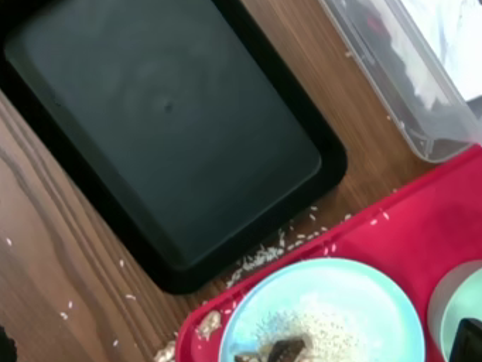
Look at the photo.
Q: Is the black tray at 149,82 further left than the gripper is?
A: yes
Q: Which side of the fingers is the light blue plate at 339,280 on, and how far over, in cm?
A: right 9.7
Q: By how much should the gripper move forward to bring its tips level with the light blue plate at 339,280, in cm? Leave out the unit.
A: 26.3
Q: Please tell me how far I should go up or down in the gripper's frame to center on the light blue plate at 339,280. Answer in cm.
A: down 19.2
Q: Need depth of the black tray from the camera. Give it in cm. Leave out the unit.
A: 39.8
